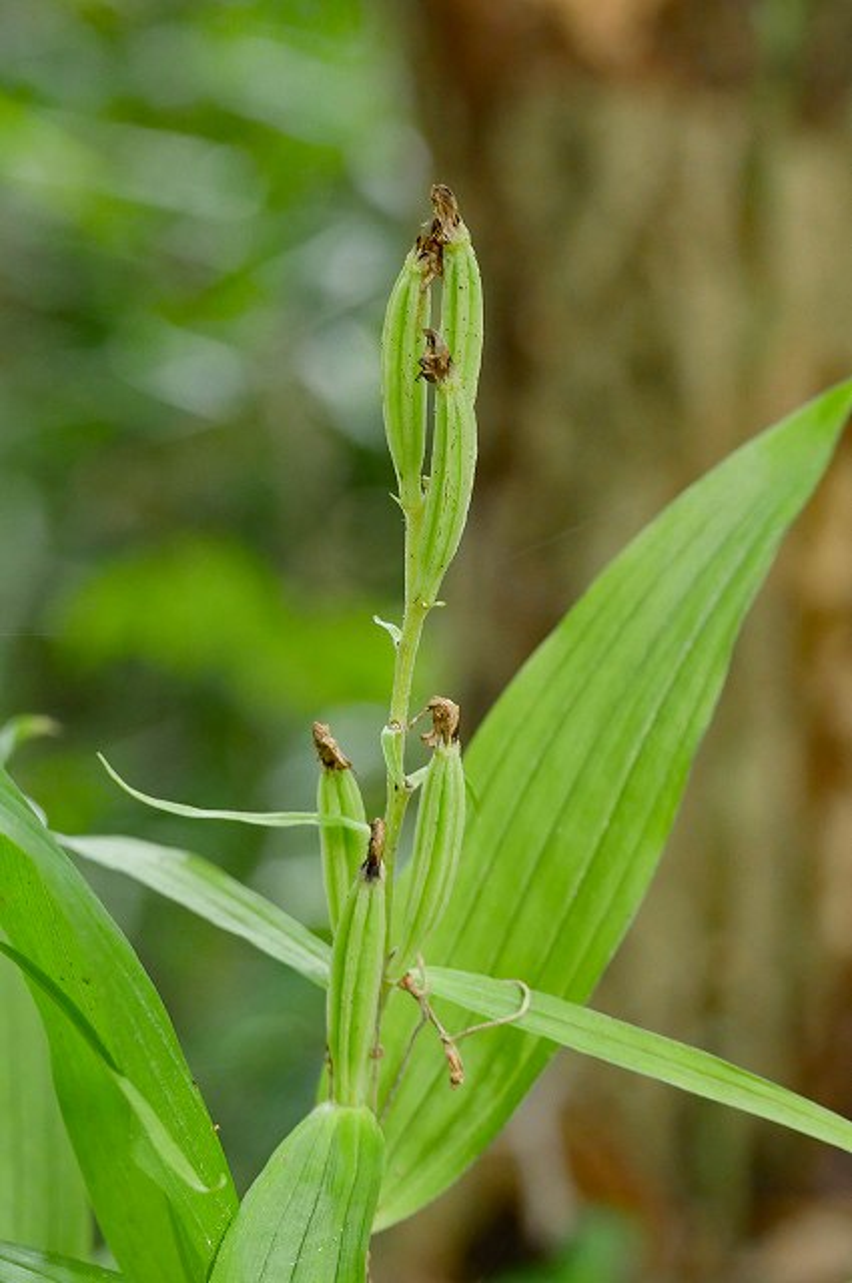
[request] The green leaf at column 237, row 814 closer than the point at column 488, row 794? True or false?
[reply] True
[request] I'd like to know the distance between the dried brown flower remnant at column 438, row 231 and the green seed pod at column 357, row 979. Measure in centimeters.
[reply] The dried brown flower remnant at column 438, row 231 and the green seed pod at column 357, row 979 sit about 6.6 centimetres from each other.
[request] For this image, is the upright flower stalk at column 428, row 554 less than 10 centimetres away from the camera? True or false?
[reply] False
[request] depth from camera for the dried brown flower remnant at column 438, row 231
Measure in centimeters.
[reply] Relative to the camera, the dried brown flower remnant at column 438, row 231 sits at a depth of 20.6 centimetres.
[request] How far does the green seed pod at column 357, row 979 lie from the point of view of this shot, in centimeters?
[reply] In camera coordinates, the green seed pod at column 357, row 979 has a depth of 21.1 centimetres.
